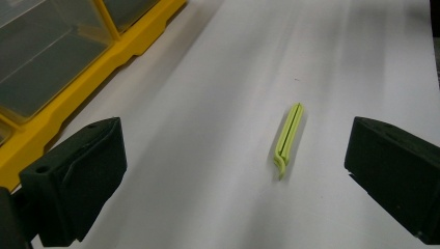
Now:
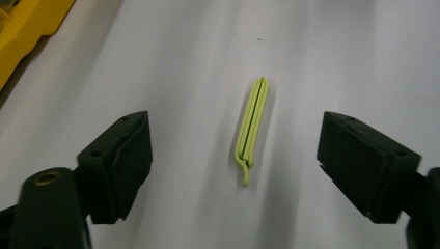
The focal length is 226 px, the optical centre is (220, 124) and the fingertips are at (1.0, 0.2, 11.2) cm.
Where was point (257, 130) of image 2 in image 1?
[293, 138]
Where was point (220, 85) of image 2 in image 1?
[264, 106]
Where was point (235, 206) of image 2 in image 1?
[270, 194]
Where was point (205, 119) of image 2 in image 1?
[251, 128]
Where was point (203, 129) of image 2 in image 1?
[249, 134]
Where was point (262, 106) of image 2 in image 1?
[297, 122]
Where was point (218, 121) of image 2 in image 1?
[261, 130]
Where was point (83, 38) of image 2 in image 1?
[161, 61]
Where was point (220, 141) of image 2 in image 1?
[261, 145]
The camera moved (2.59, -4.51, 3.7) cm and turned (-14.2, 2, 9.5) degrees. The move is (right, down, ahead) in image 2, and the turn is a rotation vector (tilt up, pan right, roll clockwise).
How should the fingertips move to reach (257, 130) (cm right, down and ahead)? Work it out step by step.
Match in image 1: (293, 138)
Lens distortion: small
Without the rotation = (293, 138) rotated by (14.2, -2, -9.5) degrees = (283, 70)
Parallax in y = 70 - 130 = -60 px
Pixels from centre = 70 - 124 = -54 px
Depth = (focal length × move down - pixels from centre × move ahead) / parallax = (226 × (-4.51) - (-54) × 3.7) / (-60) = (-1019.26 - (-199.8)) / (-60) = -819.46 / (-60) = 13.7 cm
Right of the camera = (x - centre x) × depth / focal length = (257 - 220) × 13.7 / 226 = 2.2 cm
Down from the camera = (y - centre y) × depth / focal length = (130 - 124) × 13.7 / 226 = 0.4 cm
Offset = (right, down, depth) - fingertips = (2.2, 0.4, 13.7) - (1.0, 0.2, 11.2) = (1.2, 0.2, 2.5) cm
Between the fingers? no
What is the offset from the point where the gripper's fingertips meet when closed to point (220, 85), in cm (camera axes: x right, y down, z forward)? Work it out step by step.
Match in image 1: (264, 106)
Lens distortion: small
Without the rotation = (264, 106) rotated by (14.2, -2, -9.5) degrees = (250, 41)
Parallax in y = 41 - 85 = -44 px
Pixels from centre = 41 - 124 = -83 px
Depth = (focal length × move down - pixels from centre × move ahead) / parallax = (226 × (-4.51) - (-83) × 3.7) / (-44) = (-1019.26 - (-307.1)) / (-44) = -712.16 / (-44) = 16.2 cm
Right of the camera = (x - centre x) × depth / focal length = (220 - 220) × 16.2 / 226 = 0.0 cm
Down from the camera = (y - centre y) × depth / focal length = (85 - 124) × 16.2 / 226 = -2.8 cm
Offset = (right, down, depth) - fingertips = (0.0, -2.8, 16.2) - (1.0, 0.2, 11.2) = (-1.0, -3.0, 5.0) cm
Between the fingers? no
